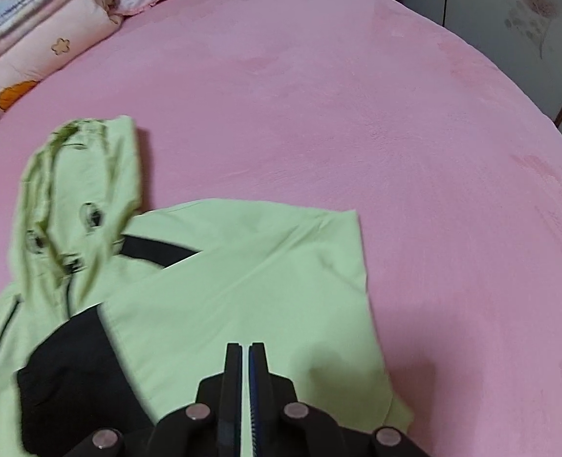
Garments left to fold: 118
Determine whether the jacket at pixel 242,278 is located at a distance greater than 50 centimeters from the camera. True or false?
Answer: false
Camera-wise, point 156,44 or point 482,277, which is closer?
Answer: point 482,277
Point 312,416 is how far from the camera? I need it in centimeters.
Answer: around 6.8 centimeters
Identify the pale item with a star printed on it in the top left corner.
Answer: a pillow or cushion
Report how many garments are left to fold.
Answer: 118 garments
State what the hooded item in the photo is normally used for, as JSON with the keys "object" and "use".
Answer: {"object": "jacket", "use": "worn on the upper body for warmth and cover"}
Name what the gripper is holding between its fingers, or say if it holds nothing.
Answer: nothing
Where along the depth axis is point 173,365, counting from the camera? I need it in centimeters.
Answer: around 22.3 centimeters
